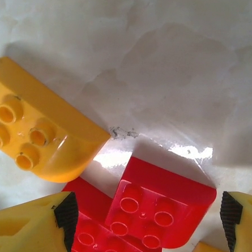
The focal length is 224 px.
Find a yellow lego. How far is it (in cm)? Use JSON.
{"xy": [35, 124], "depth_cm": 9.4}
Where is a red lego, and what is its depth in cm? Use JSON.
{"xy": [163, 204], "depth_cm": 9.9}
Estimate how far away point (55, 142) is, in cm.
9.6
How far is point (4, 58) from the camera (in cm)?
10.3
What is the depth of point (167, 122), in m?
0.105
